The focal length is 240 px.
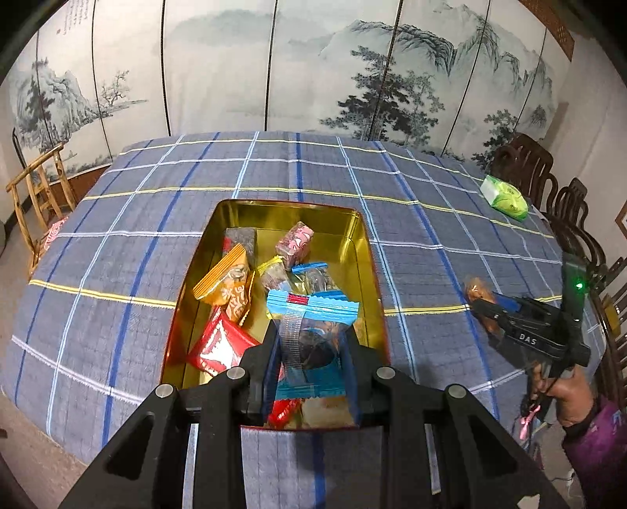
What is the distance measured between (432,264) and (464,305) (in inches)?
2.96

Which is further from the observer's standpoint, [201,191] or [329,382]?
[201,191]

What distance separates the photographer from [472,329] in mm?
254

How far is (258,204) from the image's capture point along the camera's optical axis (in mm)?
278

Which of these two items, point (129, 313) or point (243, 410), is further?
point (129, 313)

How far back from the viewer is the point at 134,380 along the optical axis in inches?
6.67

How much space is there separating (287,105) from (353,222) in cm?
91.7

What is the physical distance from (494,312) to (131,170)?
697 millimetres

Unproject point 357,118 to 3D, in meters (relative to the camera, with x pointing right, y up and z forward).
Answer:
(0.212, 0.686, 0.955)

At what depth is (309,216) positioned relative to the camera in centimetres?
29.5

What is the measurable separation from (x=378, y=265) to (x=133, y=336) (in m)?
0.304

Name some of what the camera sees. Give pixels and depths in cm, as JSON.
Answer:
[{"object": "glossy red pouch", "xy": [220, 345], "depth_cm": 19.0}, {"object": "gold tin", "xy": [365, 251], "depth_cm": 25.8}, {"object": "orange pouch", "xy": [227, 282], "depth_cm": 21.3}, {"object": "blue packet", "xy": [310, 333], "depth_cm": 10.1}]

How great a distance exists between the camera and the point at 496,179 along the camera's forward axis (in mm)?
469

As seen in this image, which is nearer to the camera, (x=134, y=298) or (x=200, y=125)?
(x=134, y=298)

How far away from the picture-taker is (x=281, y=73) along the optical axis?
2.557 ft

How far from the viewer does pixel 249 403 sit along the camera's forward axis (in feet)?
0.209

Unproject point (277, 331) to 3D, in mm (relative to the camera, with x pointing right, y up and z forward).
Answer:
(-15, -28, 100)

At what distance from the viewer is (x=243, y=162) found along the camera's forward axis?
0.429 m
